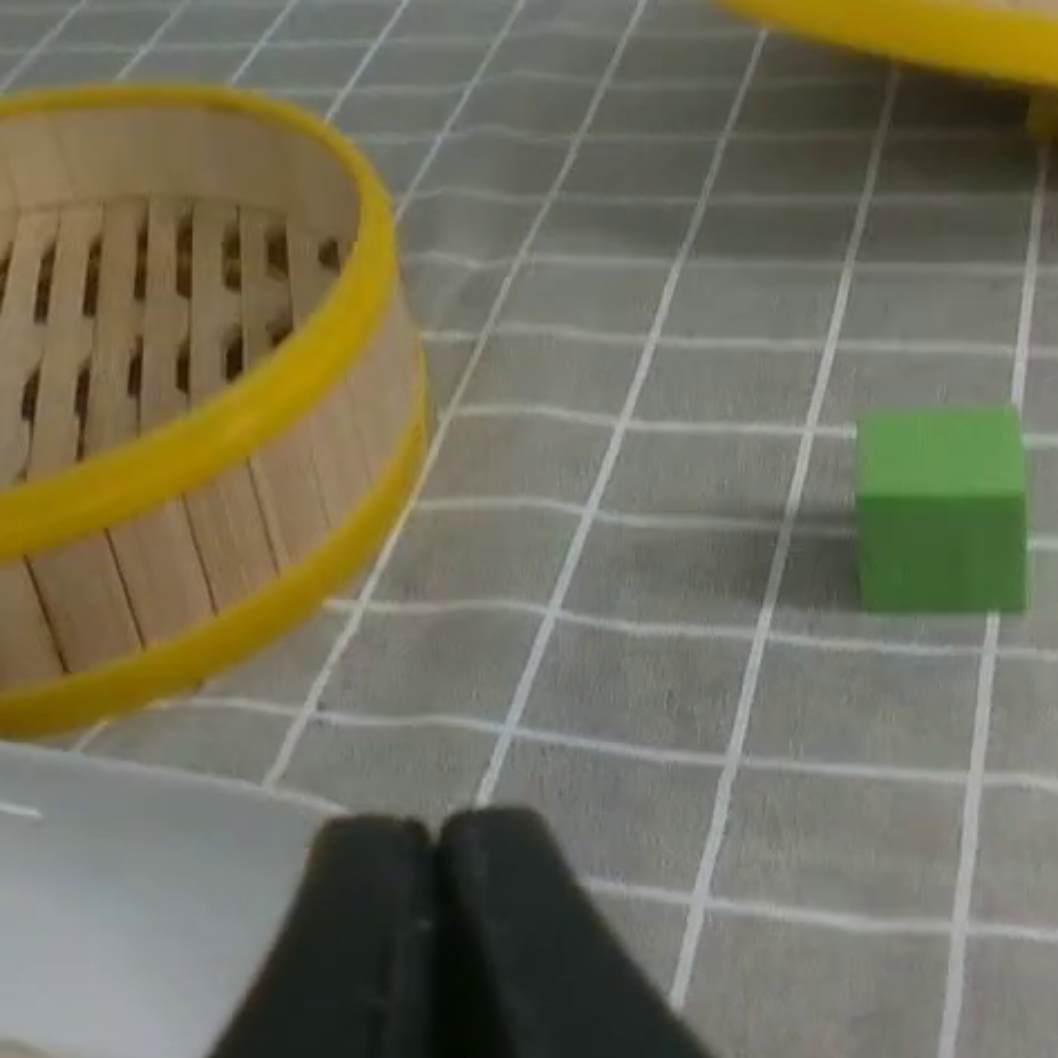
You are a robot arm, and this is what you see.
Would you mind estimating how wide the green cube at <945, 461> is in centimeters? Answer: 3.5 cm
